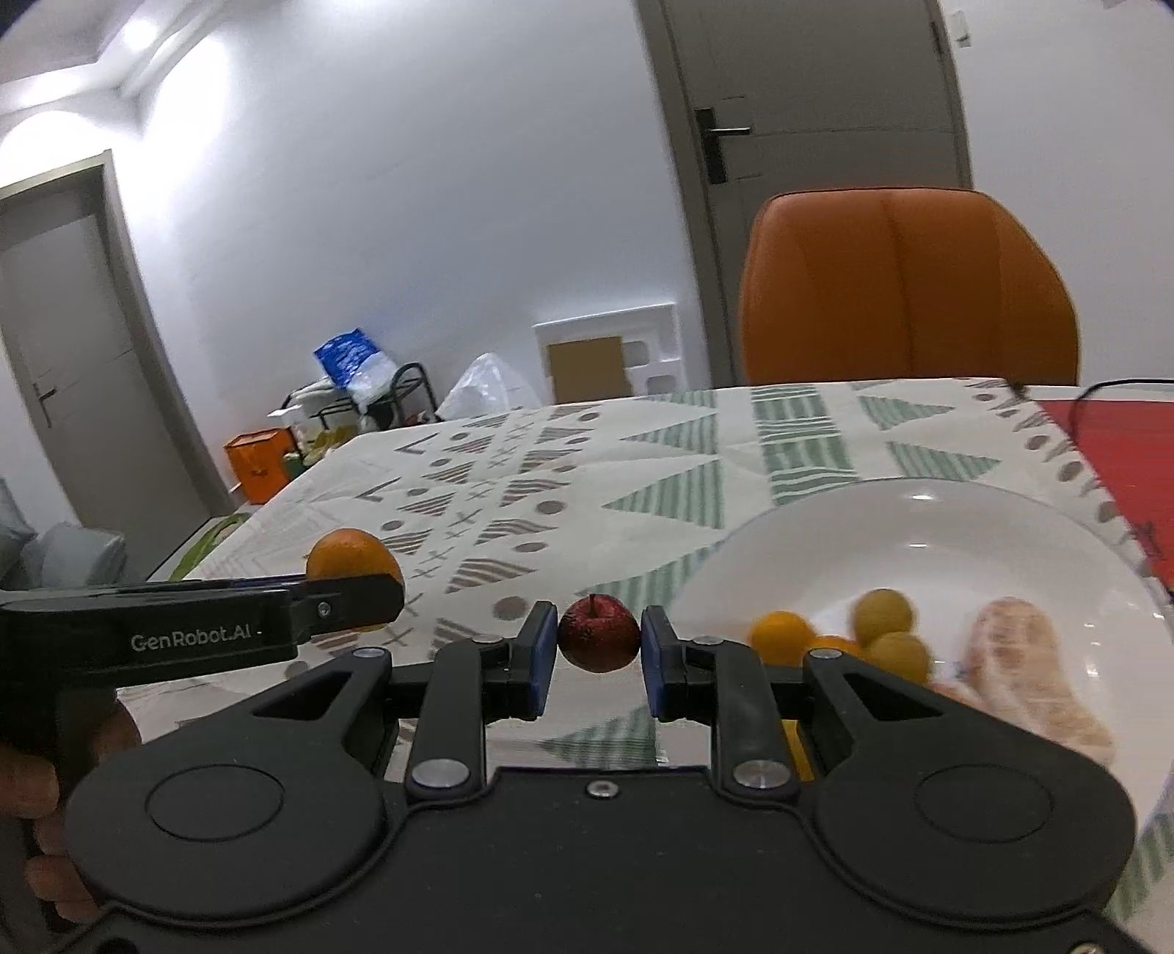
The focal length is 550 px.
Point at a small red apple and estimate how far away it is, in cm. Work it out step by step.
Location: (596, 630)
Opposite edges: (566, 657), (631, 613)
Span in pixels = sqrt((631 - 566)^2 + (657 - 613)^2) = 78 px
Physical span ≈ 1.9 cm
Depth = focal length * physical span / span in pixels = 550 * 1.9 / 78 = 13.4 cm
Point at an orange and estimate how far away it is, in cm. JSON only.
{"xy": [780, 637], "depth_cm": 19.5}
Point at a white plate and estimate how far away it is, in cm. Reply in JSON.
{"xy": [955, 548], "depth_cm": 21.4}
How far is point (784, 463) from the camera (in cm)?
33.8
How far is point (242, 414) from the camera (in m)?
2.289
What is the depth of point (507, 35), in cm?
124.8
